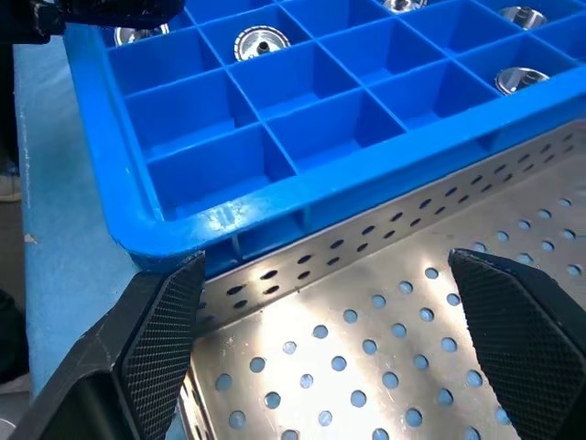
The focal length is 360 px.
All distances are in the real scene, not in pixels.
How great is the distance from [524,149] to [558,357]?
0.444 ft

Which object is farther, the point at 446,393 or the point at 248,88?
the point at 248,88

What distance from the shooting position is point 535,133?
167 millimetres

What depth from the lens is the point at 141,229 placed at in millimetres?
111

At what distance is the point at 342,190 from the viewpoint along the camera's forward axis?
12.5cm

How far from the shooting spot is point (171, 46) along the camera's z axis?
0.207 metres

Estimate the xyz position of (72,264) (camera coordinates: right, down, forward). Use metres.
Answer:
(-0.109, 0.023, 0.183)

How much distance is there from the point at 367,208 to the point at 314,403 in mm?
83

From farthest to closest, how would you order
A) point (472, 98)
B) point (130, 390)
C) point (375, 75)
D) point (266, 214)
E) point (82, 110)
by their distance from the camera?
point (375, 75)
point (472, 98)
point (82, 110)
point (266, 214)
point (130, 390)

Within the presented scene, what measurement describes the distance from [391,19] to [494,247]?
14.5cm

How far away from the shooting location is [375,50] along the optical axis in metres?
0.226

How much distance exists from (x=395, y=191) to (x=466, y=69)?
0.092 meters

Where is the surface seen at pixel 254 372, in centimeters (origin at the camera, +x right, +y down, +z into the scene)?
(-1.5, 6.6, 15.4)

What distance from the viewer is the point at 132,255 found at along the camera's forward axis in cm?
11.1

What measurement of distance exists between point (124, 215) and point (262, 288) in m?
0.064

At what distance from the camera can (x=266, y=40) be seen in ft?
0.729

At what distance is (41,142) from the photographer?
23.0 centimetres

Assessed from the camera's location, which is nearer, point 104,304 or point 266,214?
point 266,214

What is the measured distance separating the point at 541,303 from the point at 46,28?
0.606ft

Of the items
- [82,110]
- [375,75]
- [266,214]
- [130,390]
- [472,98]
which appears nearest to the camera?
[130,390]

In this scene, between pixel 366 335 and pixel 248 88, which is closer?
pixel 366 335

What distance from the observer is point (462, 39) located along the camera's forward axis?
23.6 cm

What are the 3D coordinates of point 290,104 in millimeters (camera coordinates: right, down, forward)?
(2, -70, 221)
